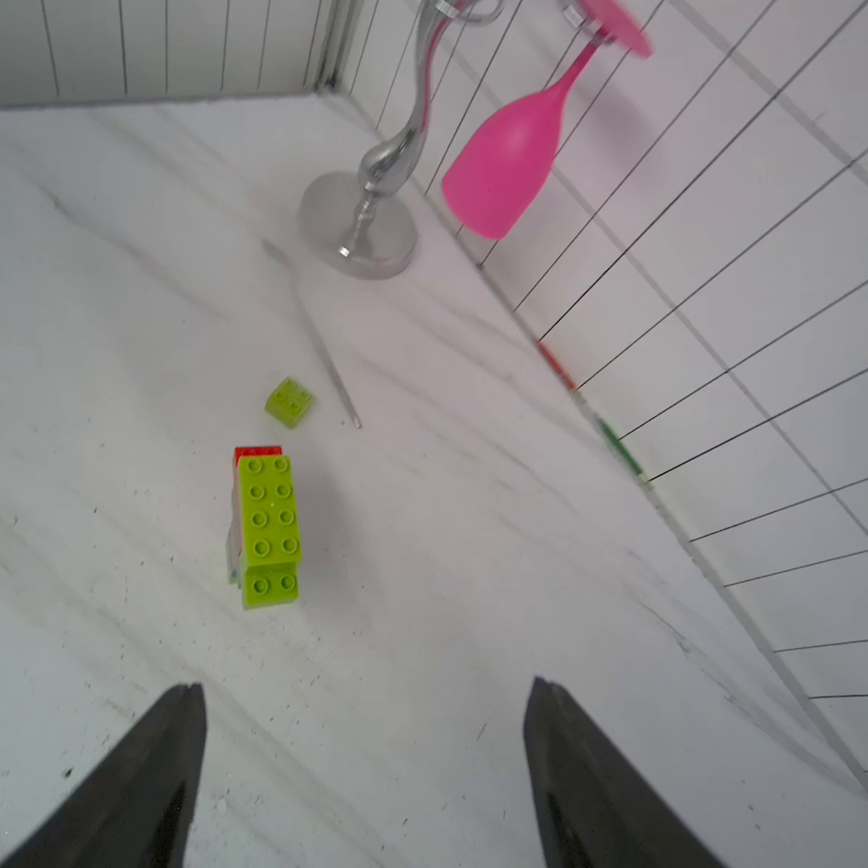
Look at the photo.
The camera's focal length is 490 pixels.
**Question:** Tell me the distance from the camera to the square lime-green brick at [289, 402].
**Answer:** 43.9 cm

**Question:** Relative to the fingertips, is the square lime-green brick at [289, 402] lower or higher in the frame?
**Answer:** Higher

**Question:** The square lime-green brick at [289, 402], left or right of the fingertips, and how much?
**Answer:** Left by 7.2 cm

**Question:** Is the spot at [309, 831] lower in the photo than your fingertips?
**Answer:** Yes

